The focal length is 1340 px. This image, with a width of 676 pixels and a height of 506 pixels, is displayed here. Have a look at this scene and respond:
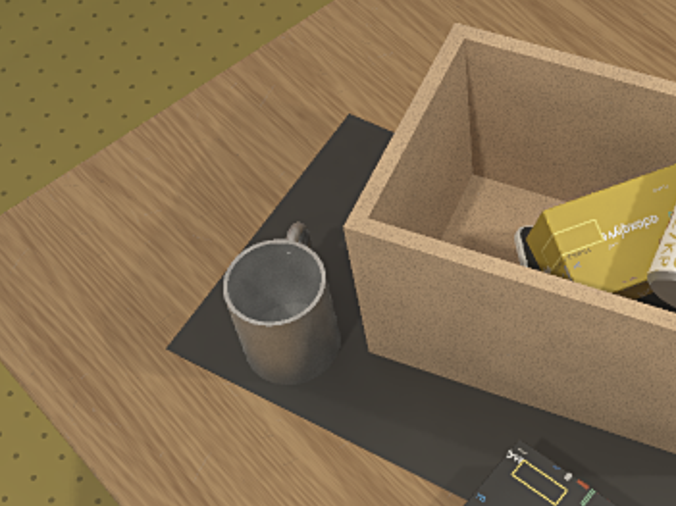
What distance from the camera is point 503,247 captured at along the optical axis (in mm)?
1083

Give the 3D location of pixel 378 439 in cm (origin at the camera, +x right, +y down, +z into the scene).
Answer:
(3.0, 14.0, 100.4)

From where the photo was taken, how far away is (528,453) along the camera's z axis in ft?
3.052

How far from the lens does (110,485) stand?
1012 mm

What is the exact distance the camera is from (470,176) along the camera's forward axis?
1124 mm

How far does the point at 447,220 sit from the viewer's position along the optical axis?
43.23 inches

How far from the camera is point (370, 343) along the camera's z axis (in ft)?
3.391

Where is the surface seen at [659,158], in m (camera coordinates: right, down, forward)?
(0.245, -0.072, 1.002)

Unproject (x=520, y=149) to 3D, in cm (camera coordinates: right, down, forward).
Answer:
(14.7, -8.4, 107.0)

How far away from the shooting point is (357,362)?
1.043 meters

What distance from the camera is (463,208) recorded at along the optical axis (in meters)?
1.109

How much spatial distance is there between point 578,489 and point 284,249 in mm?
284

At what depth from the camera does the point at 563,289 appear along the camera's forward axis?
33.80 inches
